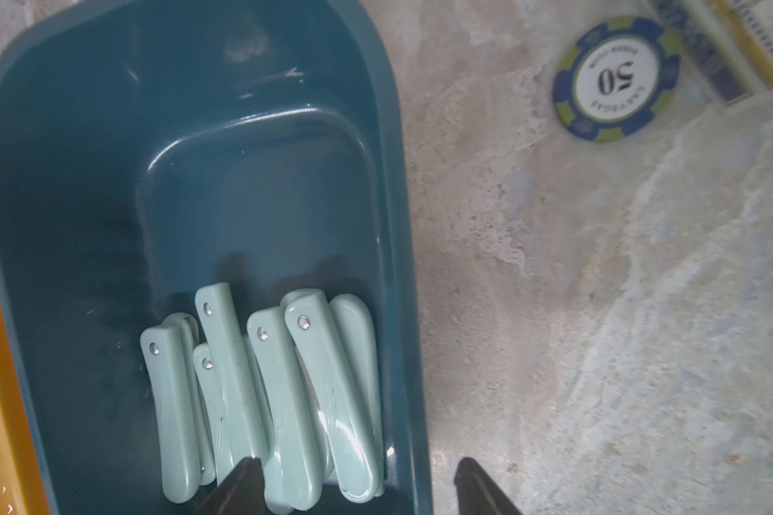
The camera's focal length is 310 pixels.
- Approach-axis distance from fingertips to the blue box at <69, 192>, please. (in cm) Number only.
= 9.5
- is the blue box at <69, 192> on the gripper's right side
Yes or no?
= No
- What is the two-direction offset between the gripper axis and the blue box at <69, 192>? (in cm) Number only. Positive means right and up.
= -14.5, 5.9
